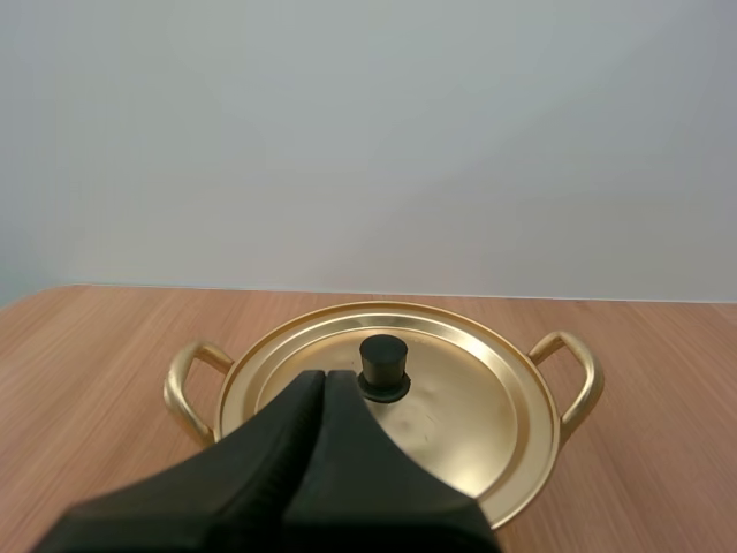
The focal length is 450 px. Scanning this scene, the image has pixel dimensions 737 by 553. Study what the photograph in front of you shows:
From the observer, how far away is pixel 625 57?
0.34m

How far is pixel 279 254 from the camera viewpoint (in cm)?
43.2

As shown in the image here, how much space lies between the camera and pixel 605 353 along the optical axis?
14.65 inches

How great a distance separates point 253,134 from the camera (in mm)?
374

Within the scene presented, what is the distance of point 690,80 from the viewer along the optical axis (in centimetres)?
34.8

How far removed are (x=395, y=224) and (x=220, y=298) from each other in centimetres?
18.4

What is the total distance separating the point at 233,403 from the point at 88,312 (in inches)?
10.80

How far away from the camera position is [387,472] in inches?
2.58

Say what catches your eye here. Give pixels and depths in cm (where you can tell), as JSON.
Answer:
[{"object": "small black knob", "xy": [382, 364], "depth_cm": 21.3}, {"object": "pot", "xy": [394, 408], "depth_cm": 21.6}, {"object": "loop handle", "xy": [185, 386]}]

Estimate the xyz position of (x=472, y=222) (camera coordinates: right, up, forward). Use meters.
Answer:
(0.088, 0.048, 0.412)

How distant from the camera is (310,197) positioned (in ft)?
1.32

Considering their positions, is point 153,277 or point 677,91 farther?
point 153,277

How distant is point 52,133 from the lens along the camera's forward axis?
376mm

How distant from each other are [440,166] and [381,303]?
0.15 m

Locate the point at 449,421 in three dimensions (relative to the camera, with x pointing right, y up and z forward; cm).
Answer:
(3.5, -7.0, 21.4)

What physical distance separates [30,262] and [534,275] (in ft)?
1.64

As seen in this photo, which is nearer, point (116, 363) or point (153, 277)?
point (116, 363)

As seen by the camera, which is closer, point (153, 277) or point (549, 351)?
point (549, 351)
